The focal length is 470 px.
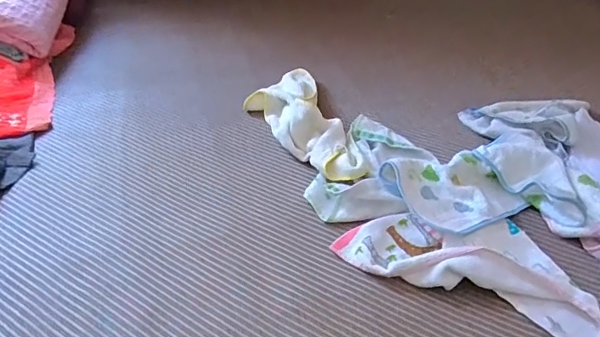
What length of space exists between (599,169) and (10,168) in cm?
99.5

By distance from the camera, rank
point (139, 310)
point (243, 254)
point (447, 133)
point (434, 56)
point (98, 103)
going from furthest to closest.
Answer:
point (434, 56) > point (98, 103) > point (447, 133) > point (243, 254) > point (139, 310)

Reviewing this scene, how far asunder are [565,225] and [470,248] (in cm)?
17.2

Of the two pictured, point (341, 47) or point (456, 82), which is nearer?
point (456, 82)

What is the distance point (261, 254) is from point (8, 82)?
74.3 cm

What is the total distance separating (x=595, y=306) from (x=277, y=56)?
888mm

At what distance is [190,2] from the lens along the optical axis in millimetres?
1546

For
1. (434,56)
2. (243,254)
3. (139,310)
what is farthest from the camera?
(434,56)

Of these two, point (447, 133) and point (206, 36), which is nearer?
point (447, 133)

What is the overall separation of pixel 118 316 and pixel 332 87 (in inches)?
25.84

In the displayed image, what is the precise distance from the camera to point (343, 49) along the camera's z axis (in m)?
1.210

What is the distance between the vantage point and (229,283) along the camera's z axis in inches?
25.61

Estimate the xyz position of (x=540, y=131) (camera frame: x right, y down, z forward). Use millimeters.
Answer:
(431, -66, 848)

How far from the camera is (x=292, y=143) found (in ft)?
2.812

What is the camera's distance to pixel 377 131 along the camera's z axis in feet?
2.894

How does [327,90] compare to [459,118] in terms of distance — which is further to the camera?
[327,90]

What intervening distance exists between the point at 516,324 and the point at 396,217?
0.691 ft

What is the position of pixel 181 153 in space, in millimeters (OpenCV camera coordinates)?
(-226, -29, 898)

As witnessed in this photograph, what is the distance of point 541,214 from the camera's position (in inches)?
28.75

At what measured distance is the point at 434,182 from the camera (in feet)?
2.436

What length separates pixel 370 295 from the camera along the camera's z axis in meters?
0.620

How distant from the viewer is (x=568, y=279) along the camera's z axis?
624 millimetres

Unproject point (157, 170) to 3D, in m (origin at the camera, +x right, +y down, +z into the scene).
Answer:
(-0.262, 0.003, 0.867)
